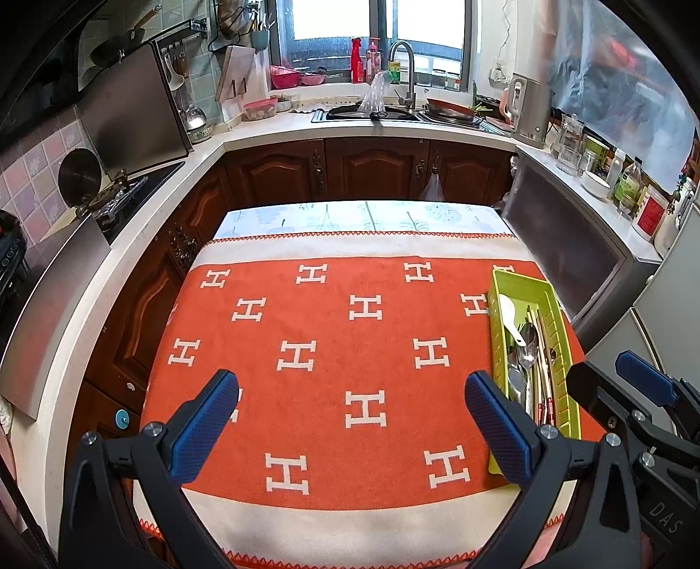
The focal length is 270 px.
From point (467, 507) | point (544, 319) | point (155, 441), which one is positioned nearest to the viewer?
point (155, 441)

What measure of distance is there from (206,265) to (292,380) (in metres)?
0.290

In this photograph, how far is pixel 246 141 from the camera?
741 mm

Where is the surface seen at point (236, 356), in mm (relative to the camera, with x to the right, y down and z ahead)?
(-150, 80, 331)

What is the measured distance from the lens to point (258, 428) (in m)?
0.269

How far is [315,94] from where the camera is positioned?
1.050 metres

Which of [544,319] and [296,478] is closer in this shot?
[296,478]

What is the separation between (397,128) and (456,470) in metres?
0.901

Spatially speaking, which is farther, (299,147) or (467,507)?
(299,147)

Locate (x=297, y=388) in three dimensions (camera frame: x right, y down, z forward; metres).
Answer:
(-0.061, 0.110, 0.303)

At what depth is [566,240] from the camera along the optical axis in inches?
23.74

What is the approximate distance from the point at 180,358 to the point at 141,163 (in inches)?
32.74

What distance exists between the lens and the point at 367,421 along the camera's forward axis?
0.907ft

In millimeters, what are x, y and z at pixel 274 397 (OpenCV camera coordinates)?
(-89, 120, 295)

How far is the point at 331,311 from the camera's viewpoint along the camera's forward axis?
14.91 inches

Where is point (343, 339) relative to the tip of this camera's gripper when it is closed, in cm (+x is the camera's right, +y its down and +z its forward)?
(-0.7, 2.2, 21.7)

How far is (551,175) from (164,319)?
1133mm

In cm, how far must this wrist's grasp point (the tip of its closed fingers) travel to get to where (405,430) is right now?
18.9

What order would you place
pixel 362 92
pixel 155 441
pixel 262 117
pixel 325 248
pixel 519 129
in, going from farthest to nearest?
pixel 362 92 > pixel 262 117 > pixel 519 129 > pixel 325 248 > pixel 155 441

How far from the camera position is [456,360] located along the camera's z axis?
1.059 feet

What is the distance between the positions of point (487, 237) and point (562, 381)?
330 millimetres

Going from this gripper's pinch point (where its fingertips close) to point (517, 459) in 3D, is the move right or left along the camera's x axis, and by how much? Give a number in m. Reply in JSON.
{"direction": "right", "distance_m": 0.053}

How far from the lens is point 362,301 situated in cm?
39.0

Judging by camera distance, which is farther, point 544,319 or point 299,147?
point 299,147

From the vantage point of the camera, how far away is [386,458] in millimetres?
247

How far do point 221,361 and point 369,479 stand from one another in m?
0.237

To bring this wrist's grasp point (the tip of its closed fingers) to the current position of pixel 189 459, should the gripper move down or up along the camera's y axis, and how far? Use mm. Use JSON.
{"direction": "down", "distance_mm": 18}
